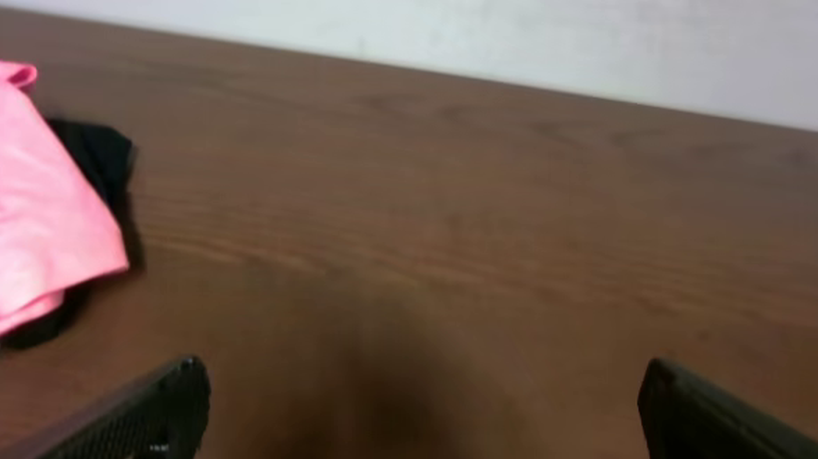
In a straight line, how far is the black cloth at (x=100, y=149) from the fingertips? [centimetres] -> 35.6 centimeters
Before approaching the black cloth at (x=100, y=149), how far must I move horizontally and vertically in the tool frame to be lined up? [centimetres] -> 24.3 centimeters left, 3.0 centimeters down
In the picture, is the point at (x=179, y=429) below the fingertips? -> yes
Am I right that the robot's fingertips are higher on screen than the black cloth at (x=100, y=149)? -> no
